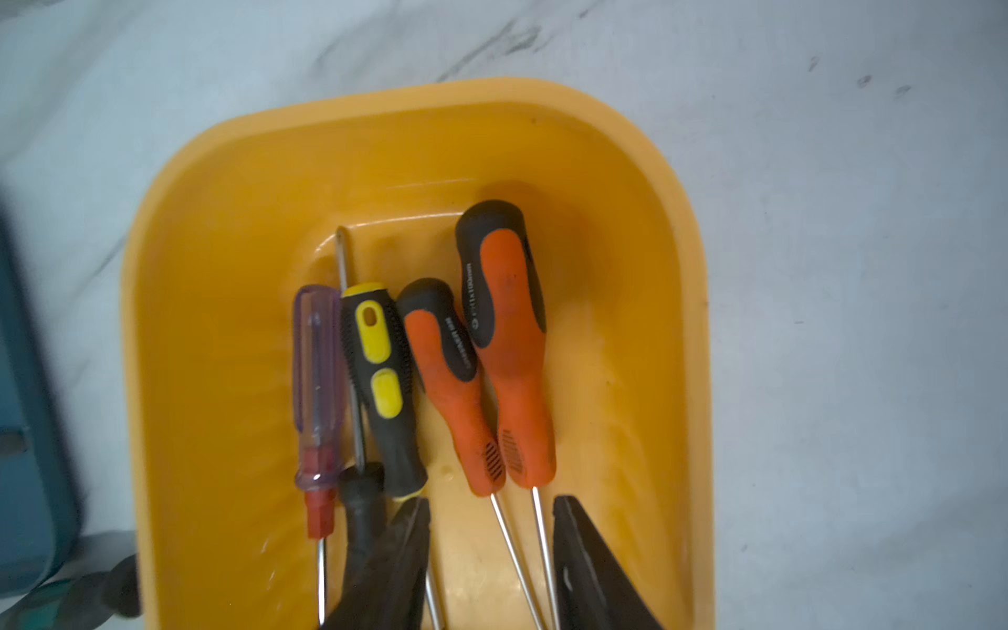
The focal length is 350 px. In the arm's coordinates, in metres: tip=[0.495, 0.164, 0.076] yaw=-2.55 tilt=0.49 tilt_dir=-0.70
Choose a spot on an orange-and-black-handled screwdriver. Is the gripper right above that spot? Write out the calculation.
Orange-and-black-handled screwdriver: at (446, 359)
Spot straight below the gripper: (506, 457)
Gap right in the picture ~ -0.022 m
Gap up in the picture ~ 0.035 m
Picture right, in the arm's axes = (cos(yaw), sin(yaw)) = (cos(-2.55), sin(-2.55)) = (-0.830, -0.558)
Picture up, in the arm's axes = (-sin(yaw), cos(yaw)) = (0.558, -0.830)
Move = gap right * picture right + gap up * picture up = -0.022 * (-0.830, -0.558) + 0.035 * (0.558, -0.830) = (0.038, -0.017) m
Target = tip + move = (0.495, 0.164) + (0.038, -0.017) = (0.533, 0.147) m
Distance to move = sqrt(0.038**2 + (-0.017)**2) = 0.042 m
Lined up (within 0.02 m)? 0.042 >= 0.02, so no
